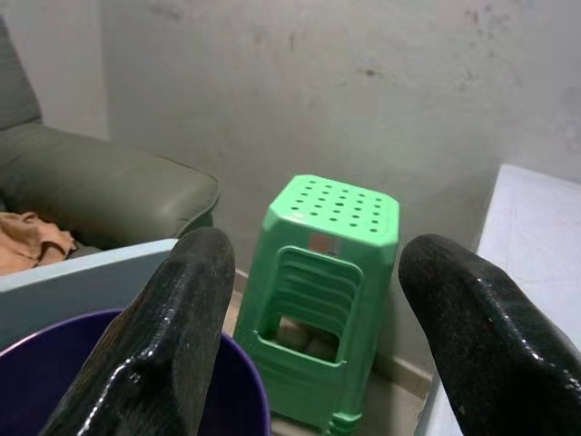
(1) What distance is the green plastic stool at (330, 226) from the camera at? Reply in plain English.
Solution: Roughly 27.6 inches from the viewpoint.
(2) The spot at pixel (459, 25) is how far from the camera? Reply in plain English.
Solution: The depth is 30.7 inches.
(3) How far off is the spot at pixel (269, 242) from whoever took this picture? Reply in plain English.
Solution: Close to 28.9 inches.
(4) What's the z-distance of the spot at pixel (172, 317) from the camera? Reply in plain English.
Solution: Depth: 2.4 inches.
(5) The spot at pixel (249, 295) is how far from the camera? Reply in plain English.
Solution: 31.4 inches or so.
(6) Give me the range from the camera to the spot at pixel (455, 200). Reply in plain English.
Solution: Around 34.5 inches.
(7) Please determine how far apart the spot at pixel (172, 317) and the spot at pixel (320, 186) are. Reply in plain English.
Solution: Roughly 31.1 inches.
